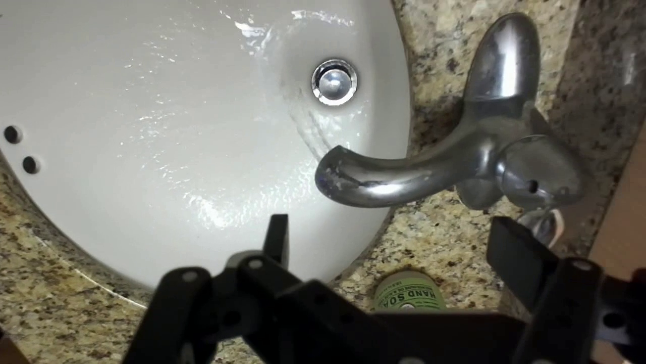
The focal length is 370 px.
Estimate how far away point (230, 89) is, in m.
0.411
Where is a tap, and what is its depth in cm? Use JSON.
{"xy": [469, 153], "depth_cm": 24.3}
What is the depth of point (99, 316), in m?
0.396
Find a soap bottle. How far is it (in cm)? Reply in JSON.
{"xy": [408, 292], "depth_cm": 34.8}
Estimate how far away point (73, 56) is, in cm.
33.5
